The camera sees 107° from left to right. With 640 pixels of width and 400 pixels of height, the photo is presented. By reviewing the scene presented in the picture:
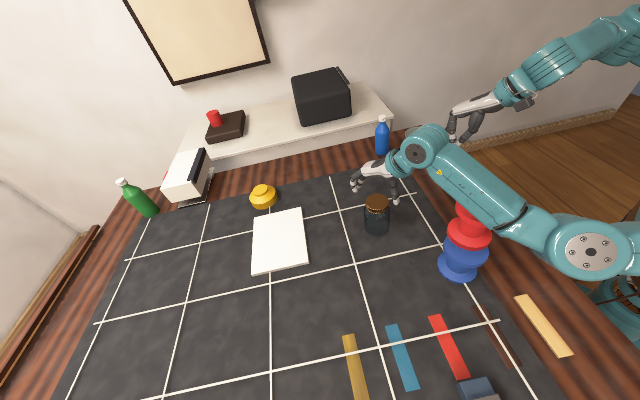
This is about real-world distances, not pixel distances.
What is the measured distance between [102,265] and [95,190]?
153.4cm

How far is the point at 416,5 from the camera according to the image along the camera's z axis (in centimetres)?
138.5

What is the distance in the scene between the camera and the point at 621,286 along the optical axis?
723mm

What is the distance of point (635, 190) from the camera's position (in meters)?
1.63

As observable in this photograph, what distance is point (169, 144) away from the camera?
1.74m

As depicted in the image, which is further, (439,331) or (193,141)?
(193,141)

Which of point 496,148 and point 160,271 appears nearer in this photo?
point 160,271

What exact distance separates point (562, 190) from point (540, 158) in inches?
14.91

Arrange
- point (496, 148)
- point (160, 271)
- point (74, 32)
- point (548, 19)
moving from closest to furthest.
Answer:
point (160, 271)
point (74, 32)
point (548, 19)
point (496, 148)

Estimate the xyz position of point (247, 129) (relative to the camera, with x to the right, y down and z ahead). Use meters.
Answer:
(-0.415, -0.403, 1.365)

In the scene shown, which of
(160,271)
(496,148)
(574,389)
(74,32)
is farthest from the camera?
(496,148)

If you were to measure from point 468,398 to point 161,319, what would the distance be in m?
0.72

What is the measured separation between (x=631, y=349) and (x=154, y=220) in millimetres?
1340

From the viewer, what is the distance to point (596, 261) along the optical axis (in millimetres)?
342

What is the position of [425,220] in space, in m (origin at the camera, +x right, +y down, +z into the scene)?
(0.316, 0.061, 0.714)

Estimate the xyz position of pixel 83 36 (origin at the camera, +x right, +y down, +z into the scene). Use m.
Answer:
(-1.244, -0.860, 1.254)

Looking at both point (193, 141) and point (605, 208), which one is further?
point (605, 208)

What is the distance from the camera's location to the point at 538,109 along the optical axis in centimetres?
202.3

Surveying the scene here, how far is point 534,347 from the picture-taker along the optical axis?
0.48 m

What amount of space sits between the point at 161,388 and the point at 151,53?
1608 mm

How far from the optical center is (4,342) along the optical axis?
1540 mm

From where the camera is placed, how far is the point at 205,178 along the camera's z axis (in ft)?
3.25

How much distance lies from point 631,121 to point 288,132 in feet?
10.00
